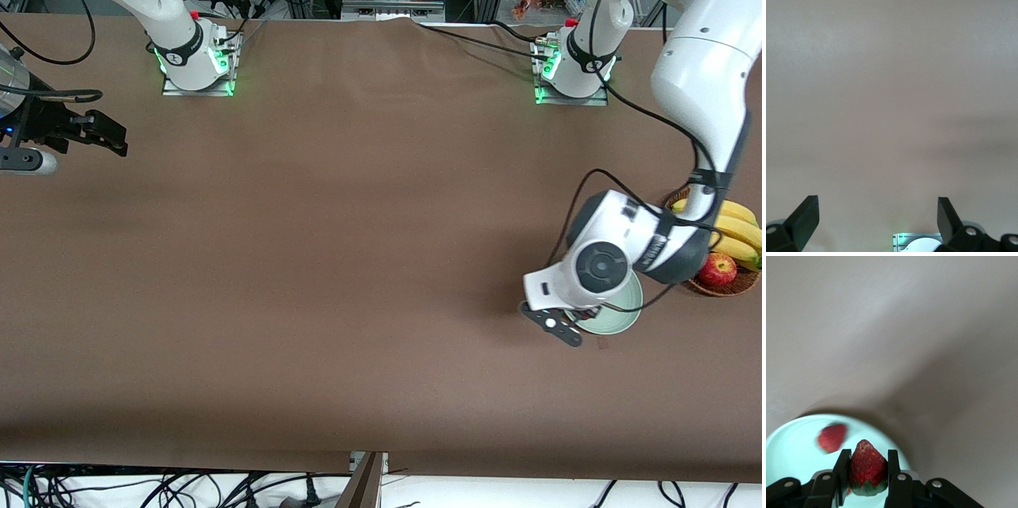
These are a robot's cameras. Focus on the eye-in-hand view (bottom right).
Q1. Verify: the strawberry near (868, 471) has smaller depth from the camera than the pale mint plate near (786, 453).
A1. Yes.

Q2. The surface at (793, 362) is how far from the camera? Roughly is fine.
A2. Approximately 24 centimeters.

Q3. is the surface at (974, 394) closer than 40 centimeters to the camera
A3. Yes.

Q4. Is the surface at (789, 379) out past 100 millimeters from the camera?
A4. Yes.

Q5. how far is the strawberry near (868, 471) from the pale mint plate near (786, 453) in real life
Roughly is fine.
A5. Approximately 18 centimeters.

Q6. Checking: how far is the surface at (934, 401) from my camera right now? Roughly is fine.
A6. Approximately 24 centimeters.

